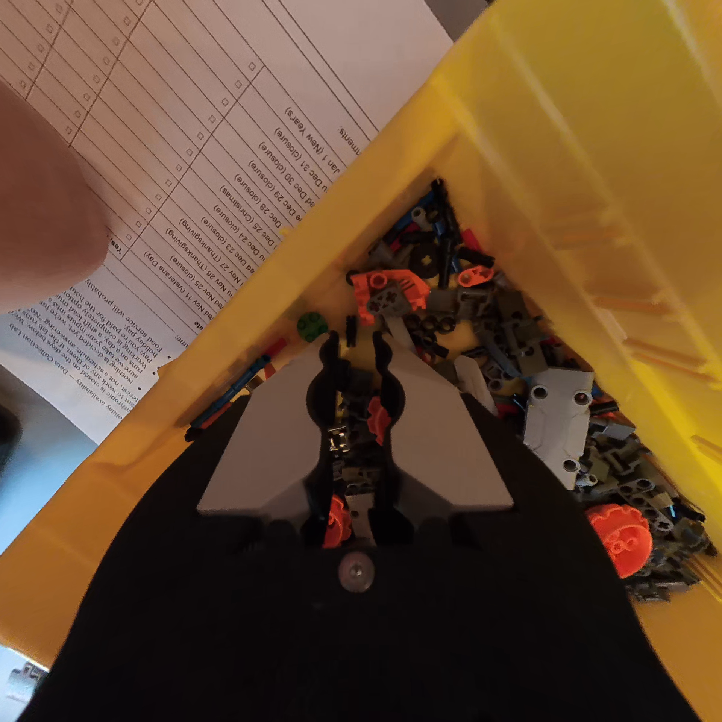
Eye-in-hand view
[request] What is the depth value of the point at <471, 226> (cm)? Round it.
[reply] 13
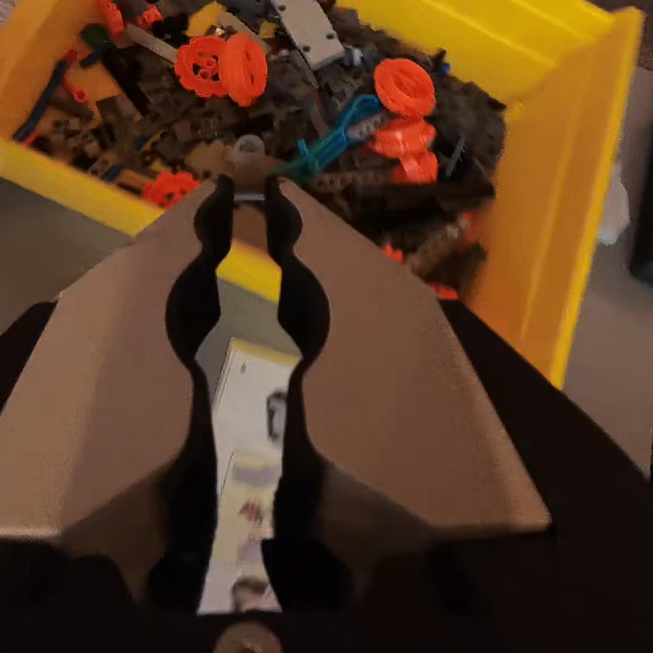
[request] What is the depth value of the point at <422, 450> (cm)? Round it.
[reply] 8
